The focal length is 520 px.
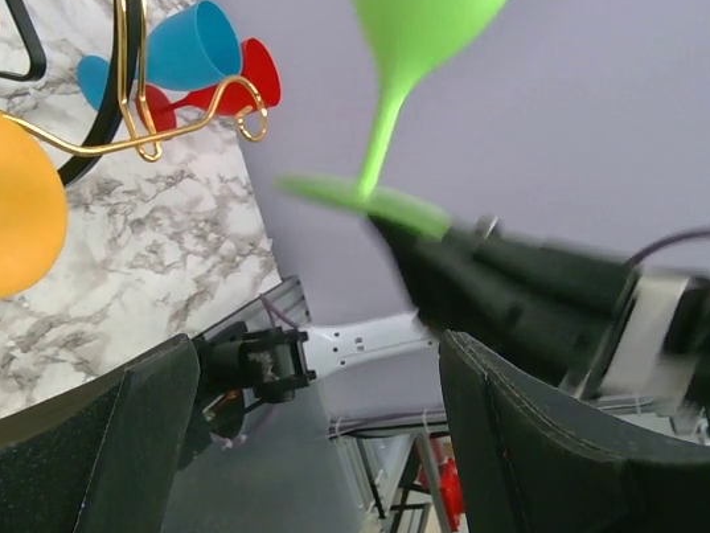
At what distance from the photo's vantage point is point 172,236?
2.171ft

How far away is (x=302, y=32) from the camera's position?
0.83 meters

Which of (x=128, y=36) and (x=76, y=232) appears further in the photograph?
(x=76, y=232)

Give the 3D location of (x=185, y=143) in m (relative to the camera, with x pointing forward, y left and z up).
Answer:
(0.728, 0.240, 0.174)

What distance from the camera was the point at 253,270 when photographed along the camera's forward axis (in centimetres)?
82.7

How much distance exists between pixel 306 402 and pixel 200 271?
0.32m

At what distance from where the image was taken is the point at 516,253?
0.813ft

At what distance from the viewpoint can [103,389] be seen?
9.6 cm

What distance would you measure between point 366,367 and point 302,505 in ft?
0.84

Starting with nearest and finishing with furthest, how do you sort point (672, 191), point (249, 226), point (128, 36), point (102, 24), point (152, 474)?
point (152, 474) → point (128, 36) → point (102, 24) → point (672, 191) → point (249, 226)

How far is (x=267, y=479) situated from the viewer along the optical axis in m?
0.74

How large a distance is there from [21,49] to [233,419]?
49.6 cm

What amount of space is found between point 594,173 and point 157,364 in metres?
0.75

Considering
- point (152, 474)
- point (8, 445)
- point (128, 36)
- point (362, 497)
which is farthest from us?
point (362, 497)

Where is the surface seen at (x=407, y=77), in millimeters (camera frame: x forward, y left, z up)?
(206, -21, 75)

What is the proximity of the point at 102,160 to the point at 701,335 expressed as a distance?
57.8cm

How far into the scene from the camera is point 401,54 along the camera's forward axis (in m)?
0.20

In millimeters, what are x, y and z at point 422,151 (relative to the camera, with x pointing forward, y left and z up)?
(810, -104, 178)

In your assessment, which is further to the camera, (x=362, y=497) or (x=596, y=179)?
(x=362, y=497)

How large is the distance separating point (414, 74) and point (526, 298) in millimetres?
114

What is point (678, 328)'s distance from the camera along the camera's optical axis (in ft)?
0.76

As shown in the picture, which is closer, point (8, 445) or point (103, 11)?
point (8, 445)

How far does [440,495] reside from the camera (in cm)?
142.6
